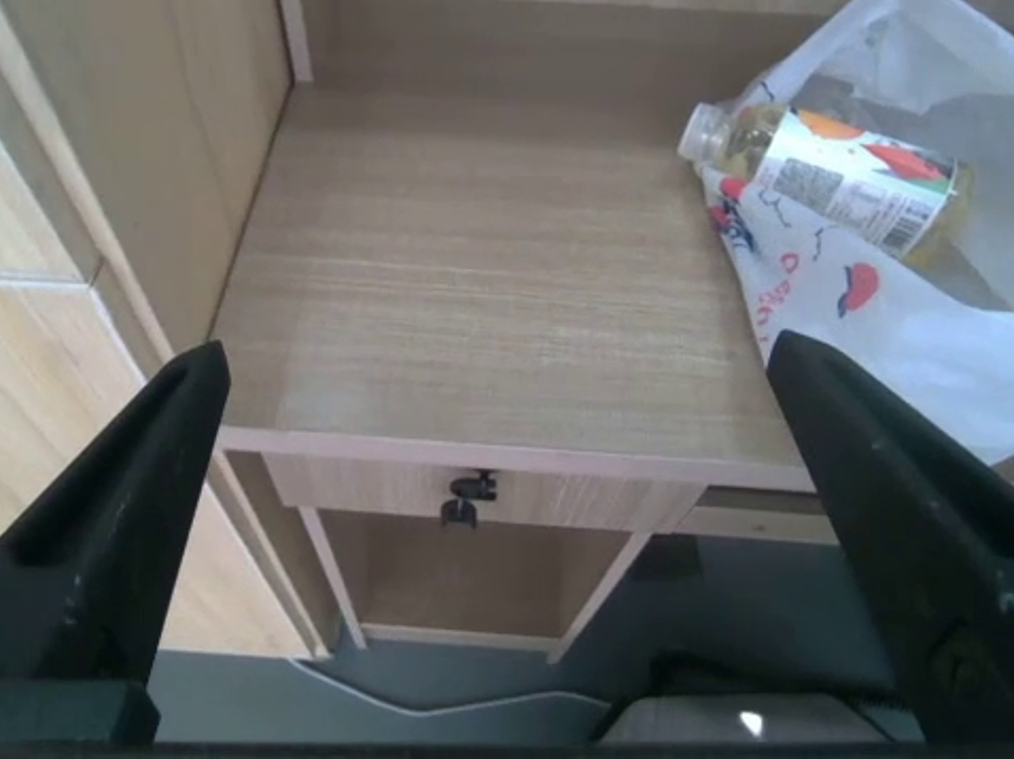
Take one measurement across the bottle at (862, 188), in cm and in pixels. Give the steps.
Actual size ≈ 17.1 cm
Edges: (686, 130), (962, 222)
Size in the image = sqrt((962 - 686)^2 + (222 - 130)^2) = 291 px
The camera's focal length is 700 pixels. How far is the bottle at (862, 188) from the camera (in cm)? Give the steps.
Distance = focal length * actual size / size in the image = 700 * 17.1 / 291 = 41.1 cm
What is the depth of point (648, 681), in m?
0.945
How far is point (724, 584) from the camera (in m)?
1.016
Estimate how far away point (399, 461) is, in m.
0.390
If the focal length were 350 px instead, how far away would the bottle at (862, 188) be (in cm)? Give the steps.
Distance = focal length * actual size / size in the image = 350 * 17.1 / 291 = 20.6 cm
